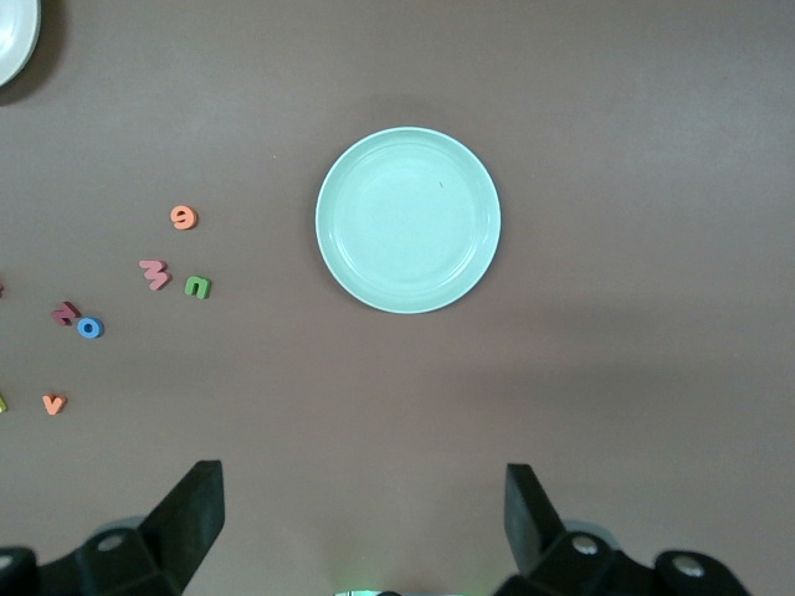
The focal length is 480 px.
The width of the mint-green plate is 19.8cm.
